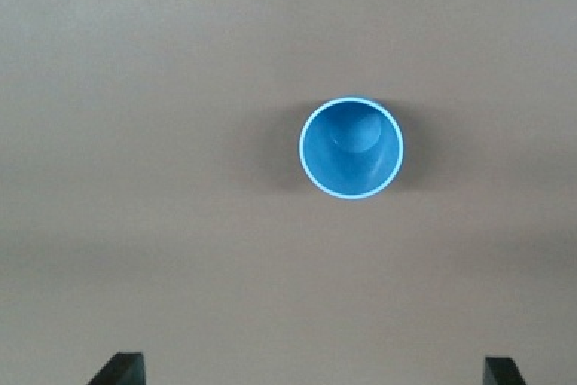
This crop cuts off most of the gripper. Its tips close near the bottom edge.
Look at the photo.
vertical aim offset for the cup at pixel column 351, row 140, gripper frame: Up 3.5 cm.
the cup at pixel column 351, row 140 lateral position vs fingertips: Right 0.9 cm.
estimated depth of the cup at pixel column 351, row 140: 53.8 cm.
